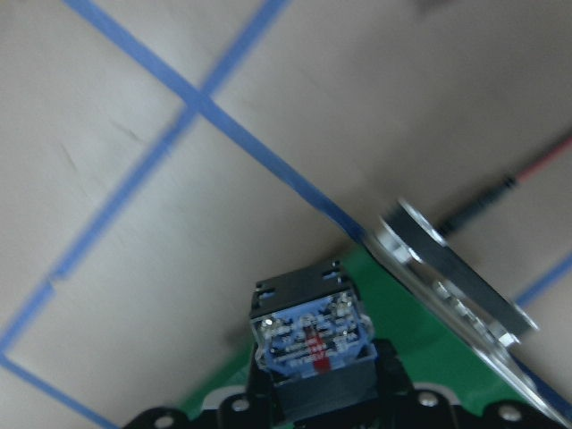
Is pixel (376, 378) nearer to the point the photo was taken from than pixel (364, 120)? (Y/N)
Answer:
Y.
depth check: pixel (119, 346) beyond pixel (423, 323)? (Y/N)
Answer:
Y.
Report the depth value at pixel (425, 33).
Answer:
8.6 inches.
